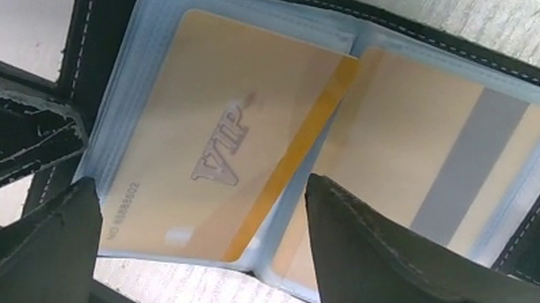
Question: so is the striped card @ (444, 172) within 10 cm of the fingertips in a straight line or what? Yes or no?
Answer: yes

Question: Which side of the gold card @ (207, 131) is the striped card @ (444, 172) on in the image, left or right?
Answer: right

